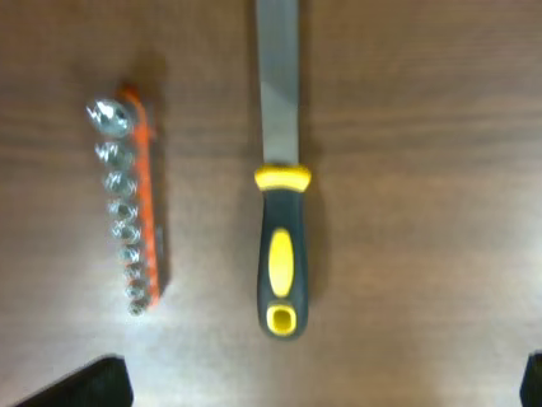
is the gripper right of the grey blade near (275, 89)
Yes

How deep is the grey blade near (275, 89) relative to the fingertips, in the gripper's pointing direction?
Approximately 11.5 centimeters

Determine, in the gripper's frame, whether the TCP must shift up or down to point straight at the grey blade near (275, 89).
Up

